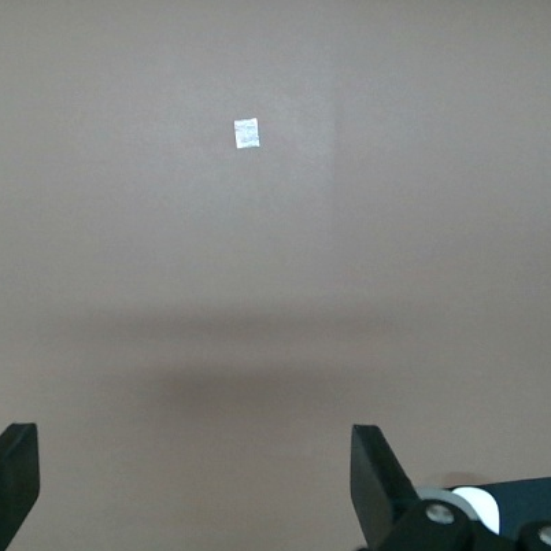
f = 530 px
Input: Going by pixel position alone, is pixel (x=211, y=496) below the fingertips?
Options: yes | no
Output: yes
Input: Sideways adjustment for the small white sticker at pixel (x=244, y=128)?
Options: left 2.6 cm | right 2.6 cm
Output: right 2.6 cm
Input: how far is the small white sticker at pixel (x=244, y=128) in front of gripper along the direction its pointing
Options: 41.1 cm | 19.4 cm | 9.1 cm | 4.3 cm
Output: 41.1 cm
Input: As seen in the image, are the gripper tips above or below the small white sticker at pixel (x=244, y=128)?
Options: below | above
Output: below
